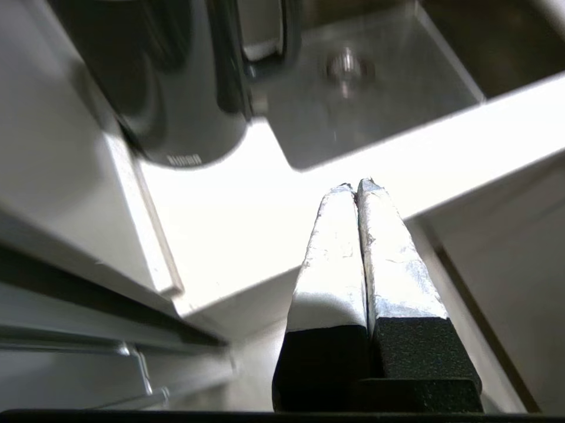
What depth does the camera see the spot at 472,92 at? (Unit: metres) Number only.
0.775
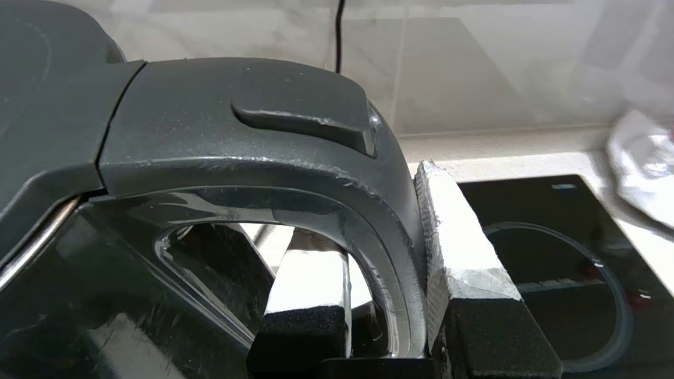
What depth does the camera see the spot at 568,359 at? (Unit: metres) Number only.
0.385
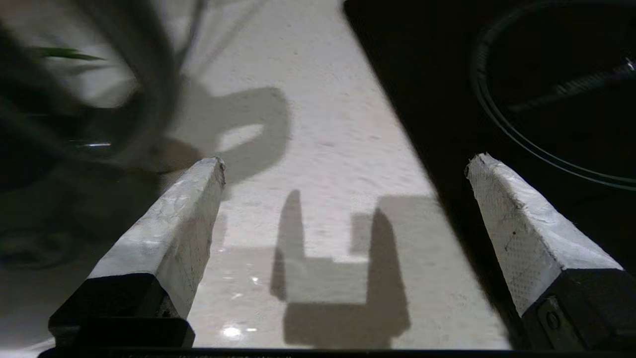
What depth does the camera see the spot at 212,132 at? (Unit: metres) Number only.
0.276
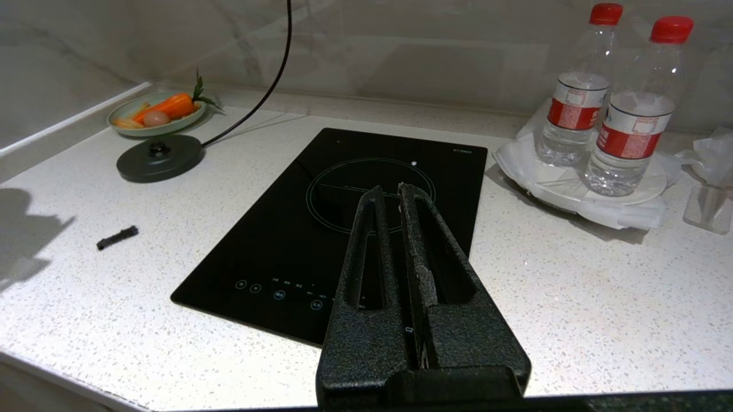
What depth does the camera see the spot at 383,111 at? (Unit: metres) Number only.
0.706
